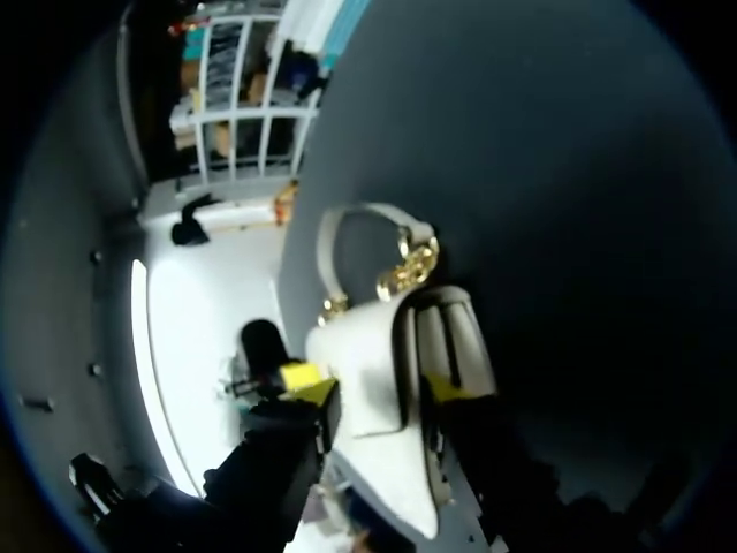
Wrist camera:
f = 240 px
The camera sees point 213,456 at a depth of 1.7 m.
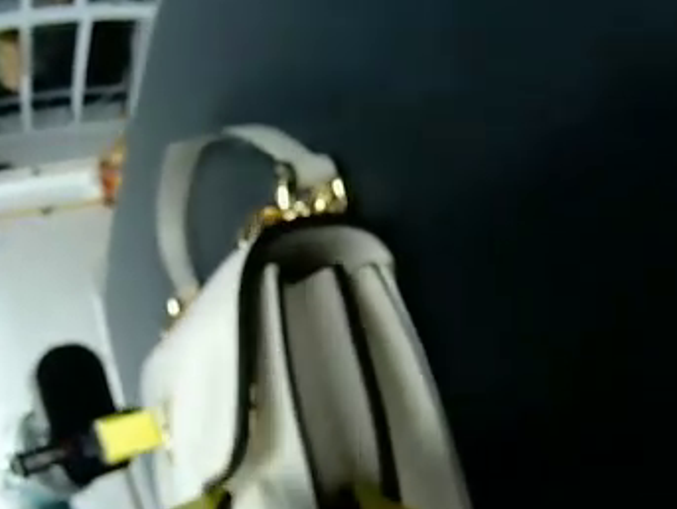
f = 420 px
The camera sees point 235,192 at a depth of 0.2 m.
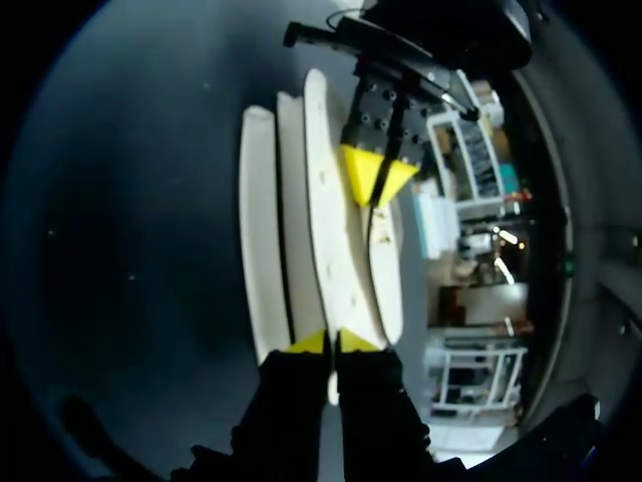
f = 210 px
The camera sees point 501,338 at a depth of 2.3 m.
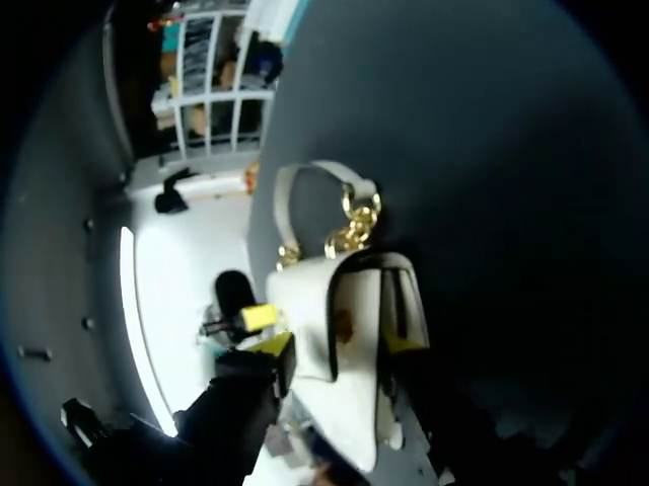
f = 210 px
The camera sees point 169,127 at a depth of 2.3 m.
